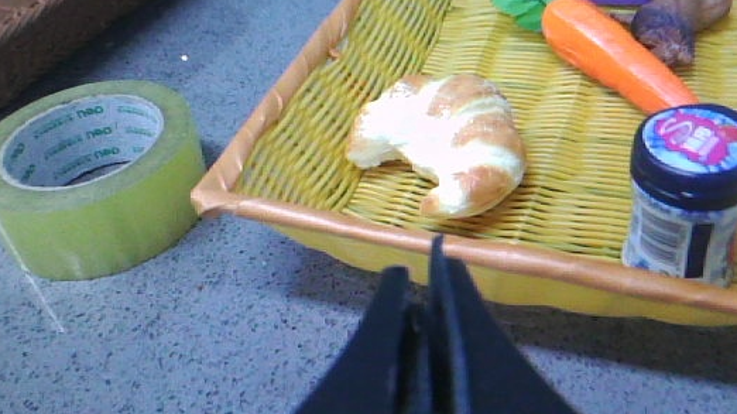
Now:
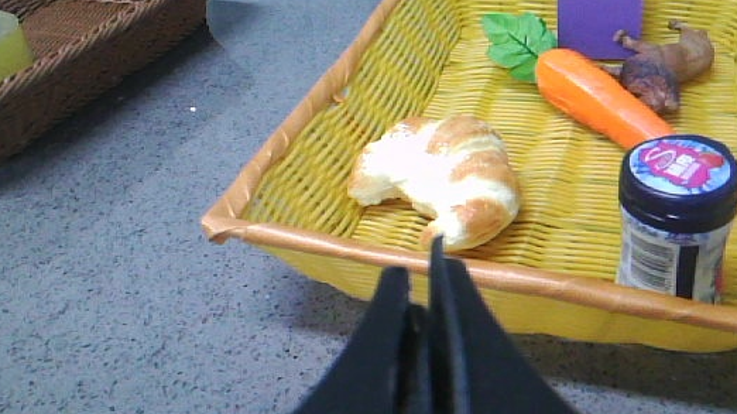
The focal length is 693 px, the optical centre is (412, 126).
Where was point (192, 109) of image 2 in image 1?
[184, 58]
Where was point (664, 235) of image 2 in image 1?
[677, 212]
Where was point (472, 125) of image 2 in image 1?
[475, 85]
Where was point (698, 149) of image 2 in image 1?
[716, 120]
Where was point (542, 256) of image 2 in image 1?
[547, 222]
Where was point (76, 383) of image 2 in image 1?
[71, 355]
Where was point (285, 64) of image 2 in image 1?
[280, 7]
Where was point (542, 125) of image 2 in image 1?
[549, 77]
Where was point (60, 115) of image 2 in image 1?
[45, 64]
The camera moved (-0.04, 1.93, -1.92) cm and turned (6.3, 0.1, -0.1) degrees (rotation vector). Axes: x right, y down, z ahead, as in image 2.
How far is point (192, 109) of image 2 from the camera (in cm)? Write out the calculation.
In image 1: (184, 58)
Lens distortion: small
With the camera's turn undone = (184, 58) rotated by (-6.3, -0.1, 0.1) degrees = (184, 134)
Shift in y = 134 - 109 = 25 px
Pixels from centre = 134 - 126 = 8 px
Depth = (focal length · move down - pixels from centre · move ahead) / shift = (693 · 1.93 - 8 · (-1.92)) / 25 = (1337.49 - (-15.36)) / 25 = 1352.85 / 25 = 54.1 cm
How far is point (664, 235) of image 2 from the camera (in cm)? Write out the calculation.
In image 1: (677, 212)
Lens distortion: small
With the camera's turn undone = (677, 212) rotated by (-6.3, -0.1, 0.1) degrees = (681, 291)
Shift in y = 291 - 235 = 56 px
Pixels from centre = 291 - 126 = 165 px
Depth = (focal length · move down - pixels from centre · move ahead) / shift = (693 · 1.93 - 165 · (-1.92)) / 56 = (1337.49 - (-316.8)) / 56 = 1654.29 / 56 = 29.5 cm
